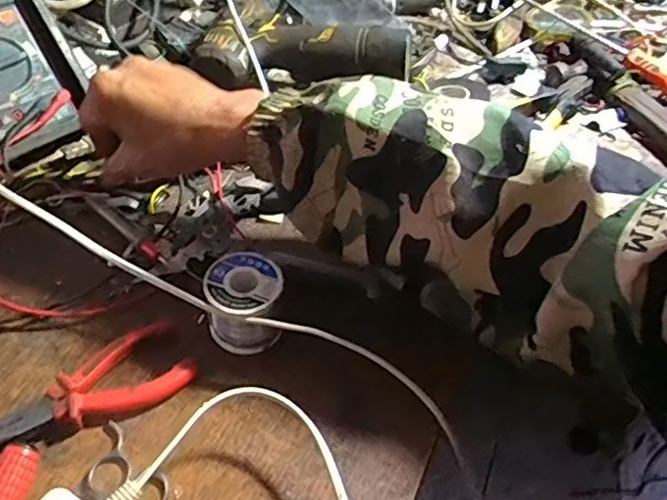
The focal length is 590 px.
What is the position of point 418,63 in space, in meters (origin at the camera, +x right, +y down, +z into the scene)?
(0.083, -0.184, 0.578)

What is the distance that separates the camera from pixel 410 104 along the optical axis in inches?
14.16

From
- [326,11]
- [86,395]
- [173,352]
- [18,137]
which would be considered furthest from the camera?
[326,11]

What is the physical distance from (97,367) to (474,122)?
0.930 ft

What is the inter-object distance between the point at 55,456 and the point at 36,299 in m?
0.123

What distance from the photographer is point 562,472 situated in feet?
3.804

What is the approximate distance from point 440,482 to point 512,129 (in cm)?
103.0

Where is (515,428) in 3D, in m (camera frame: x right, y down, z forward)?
(0.368, 0.362, 1.190)

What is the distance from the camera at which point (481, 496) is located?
1.188 m

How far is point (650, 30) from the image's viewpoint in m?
0.668

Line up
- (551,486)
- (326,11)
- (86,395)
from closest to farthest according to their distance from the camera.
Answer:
1. (86,395)
2. (326,11)
3. (551,486)

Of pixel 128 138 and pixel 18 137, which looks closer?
pixel 128 138

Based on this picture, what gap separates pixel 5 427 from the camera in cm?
34.9

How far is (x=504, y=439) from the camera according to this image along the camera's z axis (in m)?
1.198

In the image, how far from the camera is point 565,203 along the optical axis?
330 mm

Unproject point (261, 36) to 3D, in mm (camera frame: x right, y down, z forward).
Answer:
(-66, -195, 539)

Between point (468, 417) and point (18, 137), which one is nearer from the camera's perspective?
point (18, 137)

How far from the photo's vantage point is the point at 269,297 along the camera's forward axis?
38.5cm

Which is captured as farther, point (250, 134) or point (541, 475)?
point (541, 475)

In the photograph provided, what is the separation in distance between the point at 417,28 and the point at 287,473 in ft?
1.633

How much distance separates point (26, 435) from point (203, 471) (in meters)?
0.108

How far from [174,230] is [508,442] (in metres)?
0.964

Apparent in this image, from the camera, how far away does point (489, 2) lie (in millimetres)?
684
